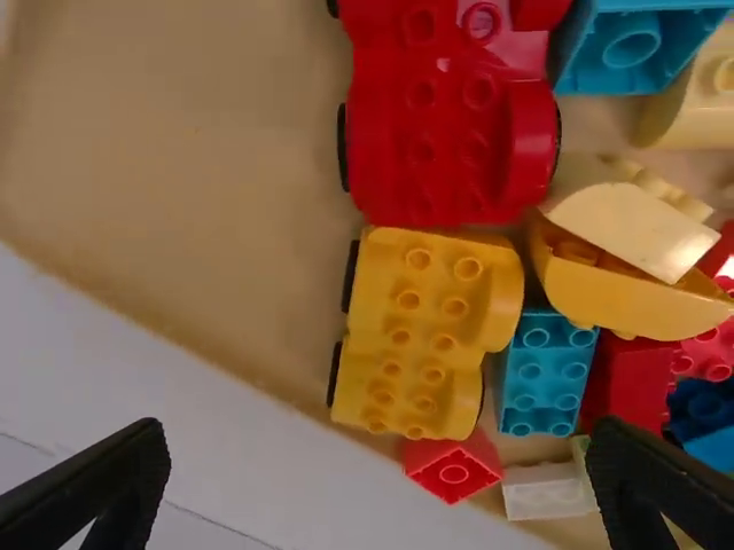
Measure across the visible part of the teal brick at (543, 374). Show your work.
True size ≈ 3.5 cm
Endpoints: (499, 363), (585, 385)
Size in the image = √((585 - 499)² + (385 - 363)²) = 89 px
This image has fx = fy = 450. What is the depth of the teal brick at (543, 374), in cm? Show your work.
Depth = focal length · true size / size in the image = 450 · 3.5 / 89 = 17.7 cm
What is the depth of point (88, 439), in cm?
24.9
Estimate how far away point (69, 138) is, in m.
0.157
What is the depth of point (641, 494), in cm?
7.8
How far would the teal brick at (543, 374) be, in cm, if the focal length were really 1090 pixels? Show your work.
Depth = focal length · true size / size in the image = 1090 · 3.5 / 89 = 42.9 cm
